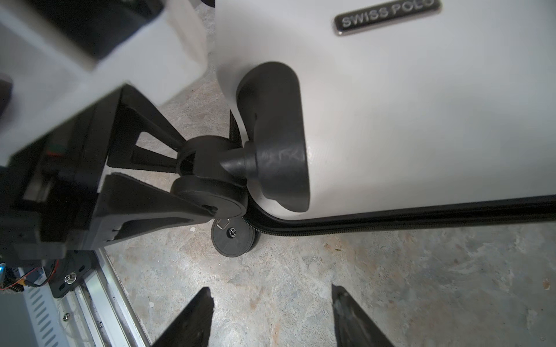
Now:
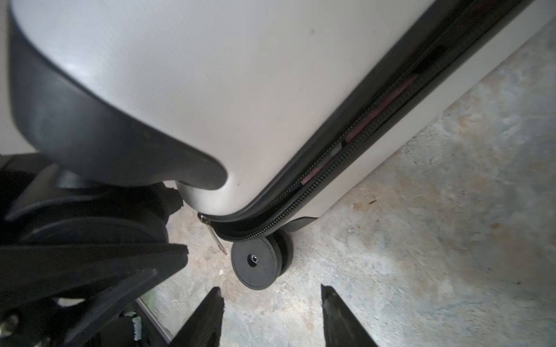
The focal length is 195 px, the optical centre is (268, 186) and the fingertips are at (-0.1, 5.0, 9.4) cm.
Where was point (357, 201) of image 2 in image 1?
[329, 243]
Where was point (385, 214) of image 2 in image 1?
[340, 262]
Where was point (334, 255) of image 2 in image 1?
[295, 268]
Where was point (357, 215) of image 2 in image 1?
[324, 252]
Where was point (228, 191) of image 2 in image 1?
[291, 213]
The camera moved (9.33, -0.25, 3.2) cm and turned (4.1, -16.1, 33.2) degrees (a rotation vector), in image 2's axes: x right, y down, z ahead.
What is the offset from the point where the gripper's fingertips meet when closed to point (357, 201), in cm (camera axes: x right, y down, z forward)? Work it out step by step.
Same point in image 1: (329, 243)
Lens distortion: small
With the camera's turn undone = (329, 243) rotated by (-4.1, 16.1, -33.2) degrees = (427, 200)
Shift in x = 427 - 357 = 70 px
Pixels from centre = 427 - 268 = 159 px
Depth = (focal length * move right - pixels from centre * move ahead) / shift = (195 * 9.33 - 159 * 3.2) / 70 = (1819.35 - 508.8) / 70 = 1310.55 / 70 = 18.7 cm
Right of the camera = (x - centre x) * depth / focal length = (357 - 268) * 18.7 / 195 = 8.5 cm
Down from the camera = (y - centre y) * depth / focal length = (201 - 186) * 18.7 / 195 = 1.4 cm
Offset = (right, down, depth) - fingertips = (8.5, 1.4, 18.7) - (-0.1, 5.0, 9.4) = (8.6, -3.6, 9.3) cm
Would closing now pinch that exact spot? no
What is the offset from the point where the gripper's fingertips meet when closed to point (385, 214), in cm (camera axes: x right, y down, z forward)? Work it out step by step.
Same point in image 1: (340, 262)
Lens distortion: small
With the camera's turn undone = (340, 262) rotated by (-4.1, 16.1, -33.2) degrees = (456, 213)
Shift in x = 456 - 385 = 71 px
Pixels from centre = 456 - 268 = 188 px
Depth = (focal length * move right - pixels from centre * move ahead) / shift = (195 * 9.33 - 188 * 3.2) / 71 = (1819.35 - 601.6) / 71 = 1217.75 / 71 = 17.2 cm
Right of the camera ~ 10.4 cm
Down from the camera ~ 2.3 cm
Offset = (right, down, depth) - fingertips = (10.4, 2.3, 17.2) - (-0.1, 5.0, 9.4) = (10.5, -2.7, 7.8) cm
Would closing now pinch that exact spot? no
